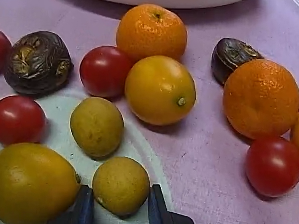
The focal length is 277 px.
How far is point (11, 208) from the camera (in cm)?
10.1
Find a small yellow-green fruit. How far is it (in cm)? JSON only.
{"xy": [120, 180], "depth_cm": 11.2}
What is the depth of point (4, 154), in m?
0.11
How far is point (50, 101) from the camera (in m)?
0.17
